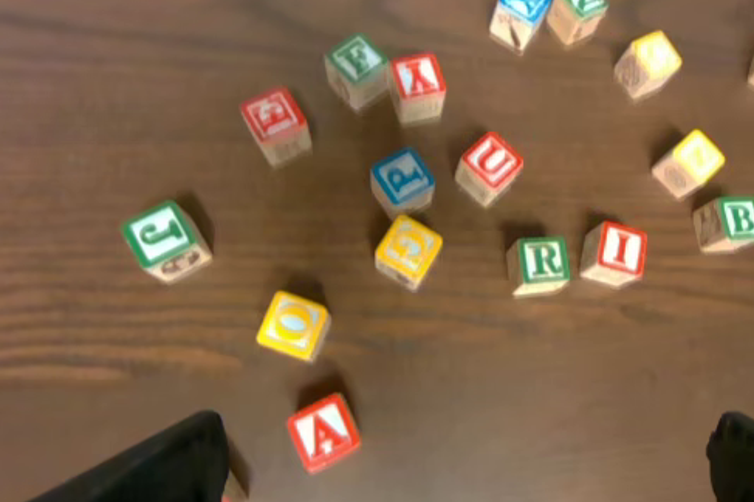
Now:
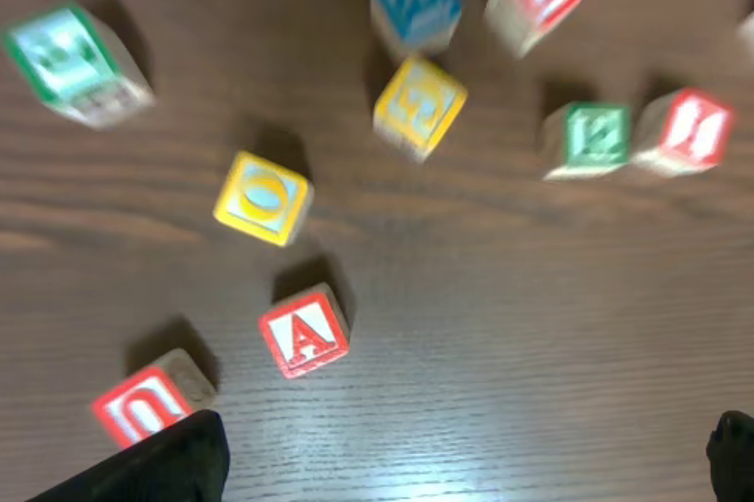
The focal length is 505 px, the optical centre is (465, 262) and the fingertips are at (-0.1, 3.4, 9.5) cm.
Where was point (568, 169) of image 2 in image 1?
[527, 288]
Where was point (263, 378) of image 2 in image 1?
[287, 478]
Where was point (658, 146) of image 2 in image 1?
[596, 265]
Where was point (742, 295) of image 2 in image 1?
[696, 383]
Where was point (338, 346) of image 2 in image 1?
[352, 440]
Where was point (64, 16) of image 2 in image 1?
[163, 208]
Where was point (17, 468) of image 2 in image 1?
out of view
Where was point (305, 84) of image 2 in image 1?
[324, 242]
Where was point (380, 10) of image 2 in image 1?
[377, 186]
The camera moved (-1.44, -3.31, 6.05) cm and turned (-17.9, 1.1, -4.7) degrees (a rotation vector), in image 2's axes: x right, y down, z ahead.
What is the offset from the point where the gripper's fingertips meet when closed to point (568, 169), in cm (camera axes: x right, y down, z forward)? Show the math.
In image 1: (527, 288)
Lens distortion: small
Corrected for the turn = (527, 288) rotated by (17.9, -1.1, 4.7) degrees = (523, 132)
Shift in x = 523 - 568 = -45 px
Pixels from centre = 523 - 465 = 58 px
Depth = (focal length · move right - pixels from centre · move ahead) / shift = (505 · (-1.44) - 58 · 6.05) / (-45) = (-727.2 - 350.9) / (-45) = -1078.1 / (-45) = 24.0 cm
Right of the camera = (x - centre x) · depth / focal length = (568 - 465) · 24.0 / 505 = 4.9 cm
Down from the camera = (y - centre y) · depth / focal length = (169 - 262) · 24.0 / 505 = -4.4 cm
From the fingertips = (right, down, depth) - fingertips = (4.9, -4.4, 24.0) - (-0.1, 3.4, 9.5) = (5.0, -7.8, 14.5) cm
Between the fingers? no
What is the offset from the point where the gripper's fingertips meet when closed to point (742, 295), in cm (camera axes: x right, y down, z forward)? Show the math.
In image 1: (696, 383)
Lens distortion: small
Corrected for the turn = (696, 383) rotated by (17.9, -1.1, 4.7) degrees = (674, 240)
Shift in x = 674 - 742 = -68 px
Pixels from centre = 674 - 465 = 209 px
Depth = (focal length · move right - pixels from centre · move ahead) / shift = (505 · (-1.44) - 209 · 6.05) / (-68) = (-727.2 - 1264.45) / (-68) = -1991.65 / (-68) = 29.3 cm
Right of the camera = (x - centre x) · depth / focal length = (742 - 465) · 29.3 / 505 = 16.1 cm
Down from the camera = (y - centre y) · depth / focal length = (295 - 262) · 29.3 / 505 = 1.9 cm
From the fingertips = (right, down, depth) - fingertips = (16.1, 1.9, 29.3) - (-0.1, 3.4, 9.5) = (16.2, -1.5, 19.8) cm
Between the fingers? no
